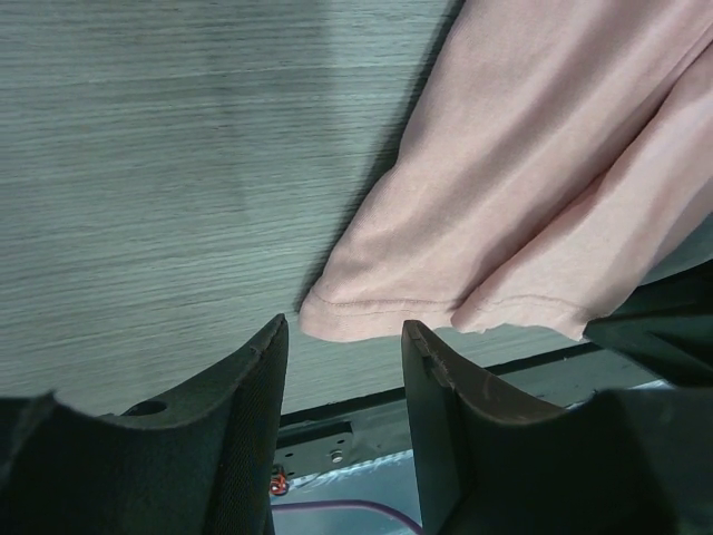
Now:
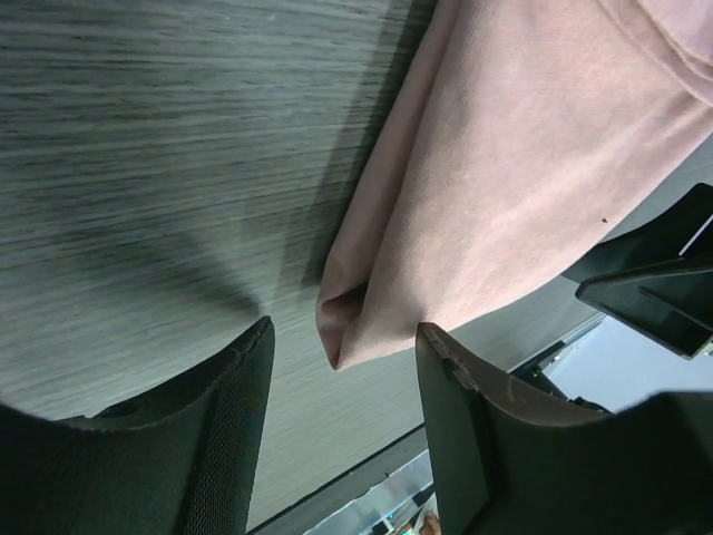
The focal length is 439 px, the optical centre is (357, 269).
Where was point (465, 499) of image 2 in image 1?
on the gripper
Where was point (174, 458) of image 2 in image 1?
on the gripper
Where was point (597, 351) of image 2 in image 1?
out of view
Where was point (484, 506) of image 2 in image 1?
on the gripper
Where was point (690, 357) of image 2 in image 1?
out of view
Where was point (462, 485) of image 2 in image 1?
on the gripper
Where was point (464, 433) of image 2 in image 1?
on the gripper
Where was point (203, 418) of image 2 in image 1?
on the gripper
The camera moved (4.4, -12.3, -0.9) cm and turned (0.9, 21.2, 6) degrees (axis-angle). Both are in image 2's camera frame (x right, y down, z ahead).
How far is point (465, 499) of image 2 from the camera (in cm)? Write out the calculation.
Match in image 1: it moves with the camera, so can't triangulate
Depth ≈ 8.6 cm
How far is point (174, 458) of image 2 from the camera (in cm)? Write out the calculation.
Match in image 1: it moves with the camera, so can't triangulate
Depth ≈ 6.2 cm
